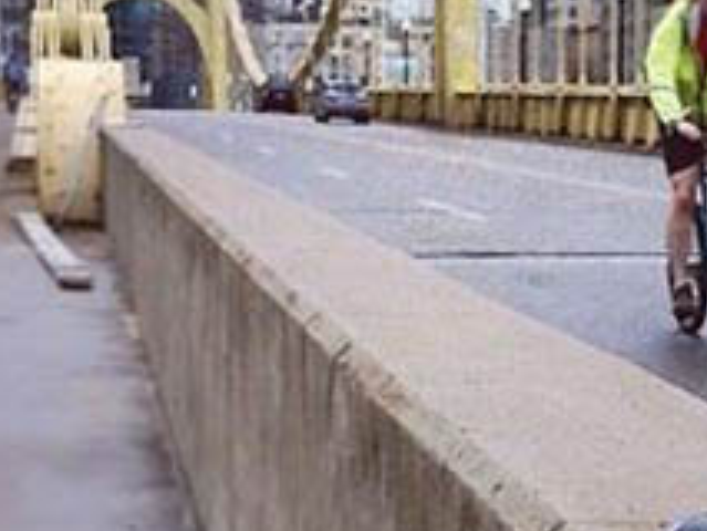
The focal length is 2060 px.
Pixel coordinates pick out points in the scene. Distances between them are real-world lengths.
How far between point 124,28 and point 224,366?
5.42 meters

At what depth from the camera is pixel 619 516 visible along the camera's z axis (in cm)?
141

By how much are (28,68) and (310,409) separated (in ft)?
30.7

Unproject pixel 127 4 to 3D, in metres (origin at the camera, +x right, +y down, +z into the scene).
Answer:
(-0.98, -1.13, 9.12)

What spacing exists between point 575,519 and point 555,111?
1515cm

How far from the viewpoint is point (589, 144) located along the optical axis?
13919 mm

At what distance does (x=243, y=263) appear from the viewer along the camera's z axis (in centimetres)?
342

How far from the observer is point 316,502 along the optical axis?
2.49 meters

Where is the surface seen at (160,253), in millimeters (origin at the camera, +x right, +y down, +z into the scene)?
(-546, -32, 5936)

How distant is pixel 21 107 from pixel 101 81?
1084 mm

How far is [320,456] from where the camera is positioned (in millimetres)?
2454

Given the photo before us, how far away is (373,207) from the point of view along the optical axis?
12.6 meters

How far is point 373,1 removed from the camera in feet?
35.6

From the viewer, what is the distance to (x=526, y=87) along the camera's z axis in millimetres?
5565

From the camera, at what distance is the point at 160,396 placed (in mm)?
6027

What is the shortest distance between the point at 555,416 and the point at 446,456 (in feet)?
0.55

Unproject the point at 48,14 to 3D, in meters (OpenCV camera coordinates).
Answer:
(-1.57, -1.29, 10.82)

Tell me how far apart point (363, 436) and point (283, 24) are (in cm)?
76
